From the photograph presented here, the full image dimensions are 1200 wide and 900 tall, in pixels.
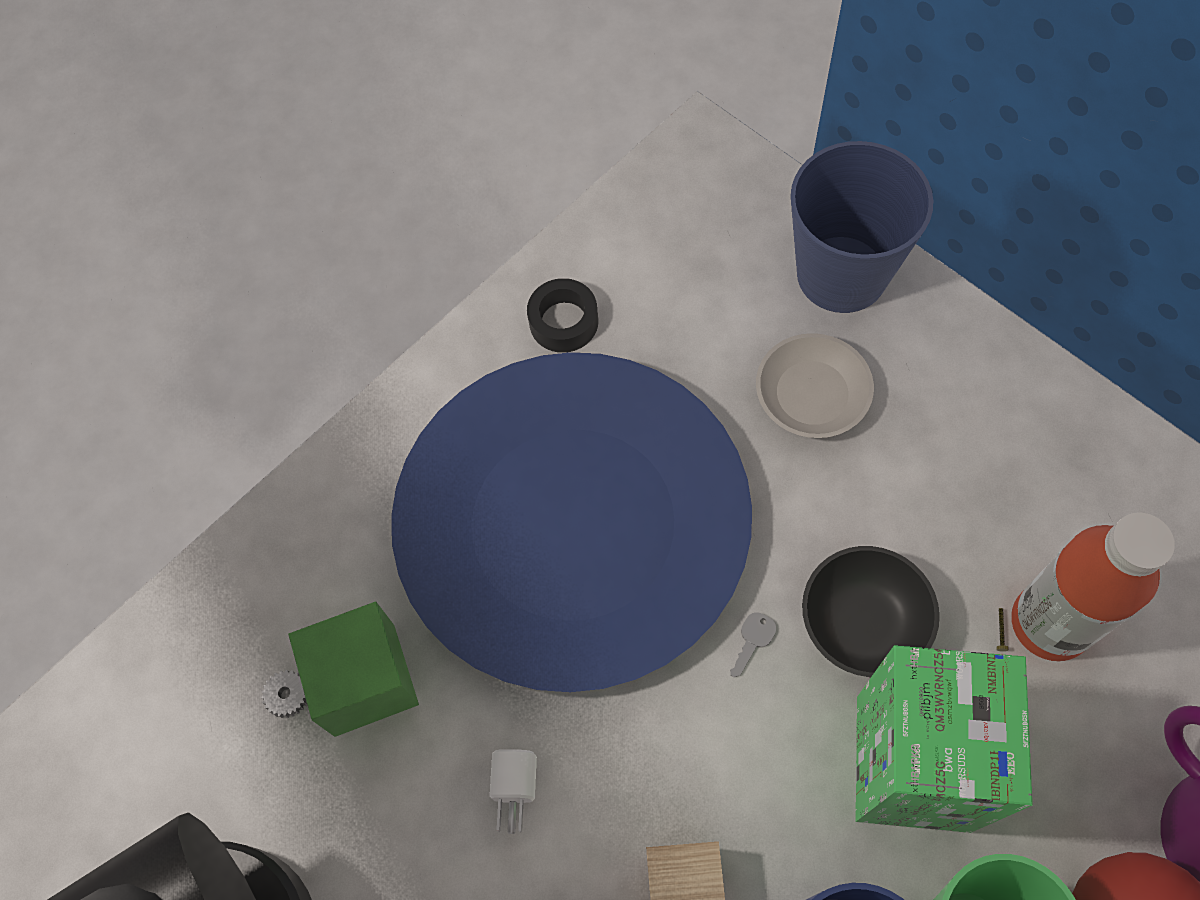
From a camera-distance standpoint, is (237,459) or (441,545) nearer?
(441,545)

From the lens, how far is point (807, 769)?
71.3 centimetres

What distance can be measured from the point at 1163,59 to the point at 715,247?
0.346m

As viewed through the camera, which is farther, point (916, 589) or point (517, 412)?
point (517, 412)

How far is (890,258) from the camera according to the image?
75.6 centimetres

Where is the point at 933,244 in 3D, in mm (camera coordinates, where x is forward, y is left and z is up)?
(1204, -338, 208)

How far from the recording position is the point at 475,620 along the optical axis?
74.6 cm

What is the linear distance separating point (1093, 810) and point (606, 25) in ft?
5.557

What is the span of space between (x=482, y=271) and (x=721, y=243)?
1059mm

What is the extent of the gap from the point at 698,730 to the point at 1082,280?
61.2 centimetres

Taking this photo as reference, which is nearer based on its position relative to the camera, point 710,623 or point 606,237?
point 710,623

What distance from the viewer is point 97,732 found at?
0.742 meters

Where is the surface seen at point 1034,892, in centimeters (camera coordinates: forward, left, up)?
(61.9, -22.6, -23.1)

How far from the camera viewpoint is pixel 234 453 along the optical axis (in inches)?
69.72

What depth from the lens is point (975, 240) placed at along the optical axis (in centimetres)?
115.0

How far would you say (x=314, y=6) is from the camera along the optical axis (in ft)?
6.951

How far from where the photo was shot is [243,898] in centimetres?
60.3
